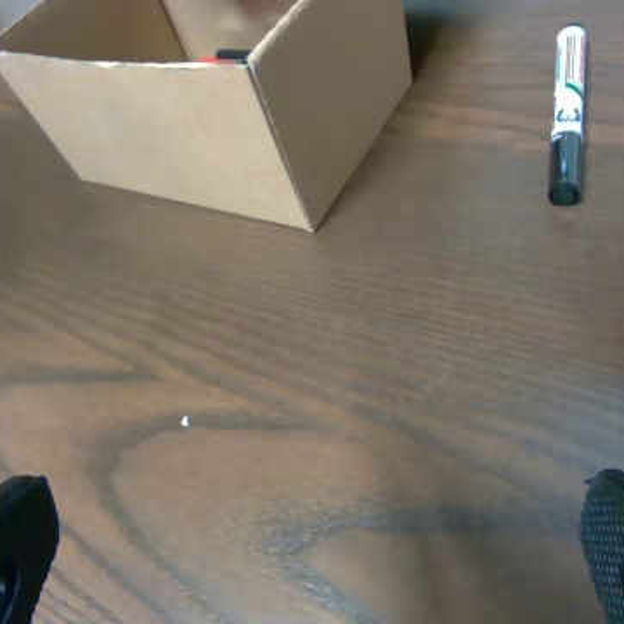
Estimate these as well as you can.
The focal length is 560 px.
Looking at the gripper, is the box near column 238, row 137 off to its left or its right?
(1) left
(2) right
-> 1
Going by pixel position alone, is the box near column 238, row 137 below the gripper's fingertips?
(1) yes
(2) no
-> 2
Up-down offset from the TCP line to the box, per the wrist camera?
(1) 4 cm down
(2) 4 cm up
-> 2
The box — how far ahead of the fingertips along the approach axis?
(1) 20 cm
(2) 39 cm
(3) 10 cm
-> 1
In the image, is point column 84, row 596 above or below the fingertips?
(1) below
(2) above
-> 1
